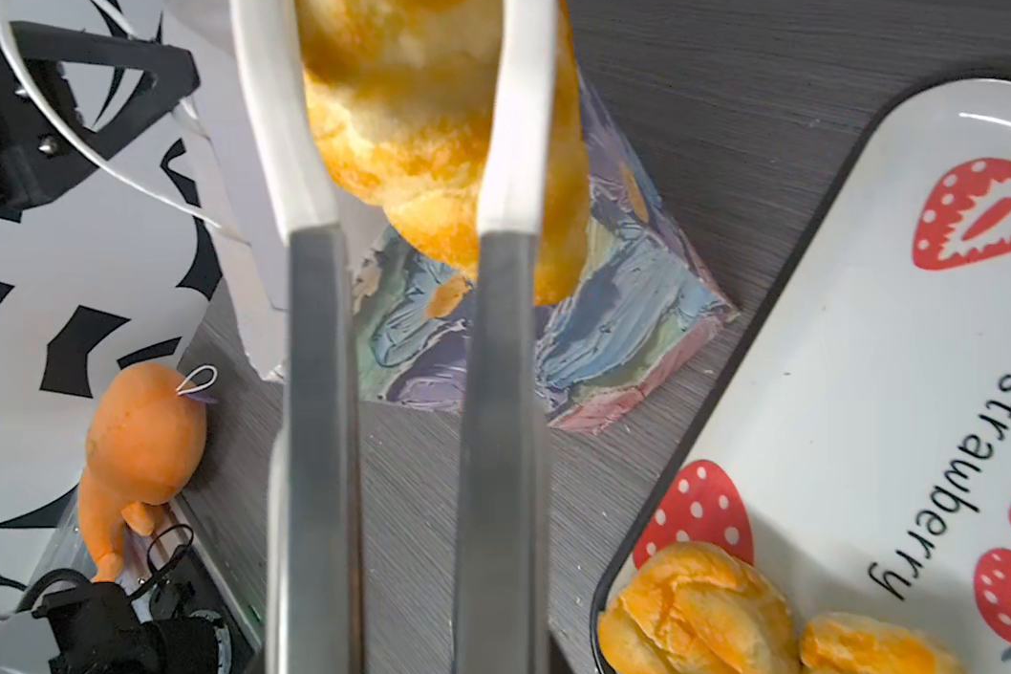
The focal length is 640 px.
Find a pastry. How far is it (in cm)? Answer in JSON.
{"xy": [696, 631], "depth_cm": 30.6}
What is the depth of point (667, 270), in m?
0.295
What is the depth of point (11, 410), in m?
0.690
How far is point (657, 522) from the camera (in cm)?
35.4
